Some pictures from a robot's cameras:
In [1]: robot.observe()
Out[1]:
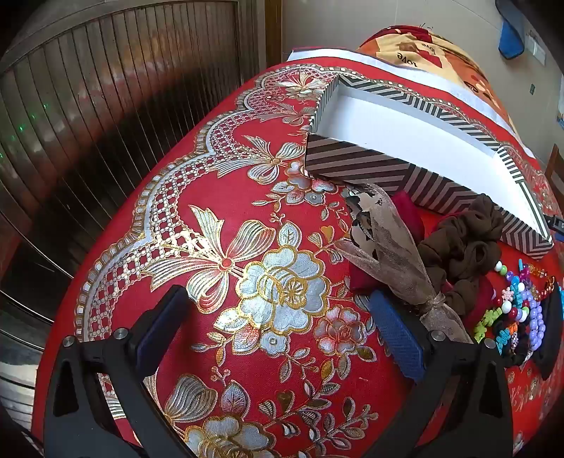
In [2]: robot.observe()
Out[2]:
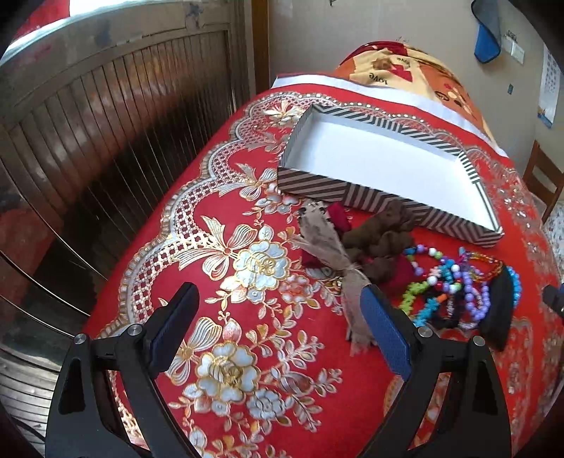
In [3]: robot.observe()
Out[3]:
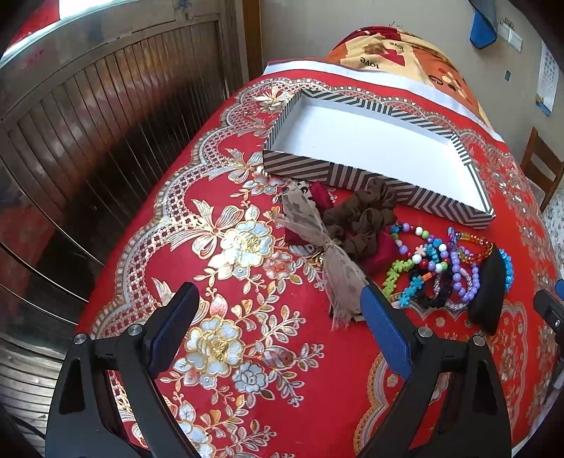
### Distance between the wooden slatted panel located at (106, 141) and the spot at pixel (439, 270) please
486mm

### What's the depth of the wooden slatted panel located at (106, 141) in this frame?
252mm

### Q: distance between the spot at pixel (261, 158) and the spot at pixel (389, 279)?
217mm

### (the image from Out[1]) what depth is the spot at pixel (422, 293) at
83mm

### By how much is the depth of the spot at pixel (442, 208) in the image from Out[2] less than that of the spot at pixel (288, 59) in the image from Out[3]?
170mm

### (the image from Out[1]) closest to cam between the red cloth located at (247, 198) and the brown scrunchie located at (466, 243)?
the brown scrunchie

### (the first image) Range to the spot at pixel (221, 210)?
151mm

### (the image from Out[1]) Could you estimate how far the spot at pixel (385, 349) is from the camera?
96mm

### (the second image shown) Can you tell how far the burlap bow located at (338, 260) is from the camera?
167mm

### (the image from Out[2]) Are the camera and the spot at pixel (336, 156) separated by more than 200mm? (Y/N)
Y

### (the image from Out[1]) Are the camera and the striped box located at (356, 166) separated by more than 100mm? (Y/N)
Y

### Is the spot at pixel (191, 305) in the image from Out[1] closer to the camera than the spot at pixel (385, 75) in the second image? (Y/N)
Y

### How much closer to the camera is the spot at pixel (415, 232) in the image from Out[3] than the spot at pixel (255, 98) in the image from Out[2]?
219mm

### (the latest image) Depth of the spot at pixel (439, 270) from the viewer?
165mm

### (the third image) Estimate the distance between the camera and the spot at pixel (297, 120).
335mm

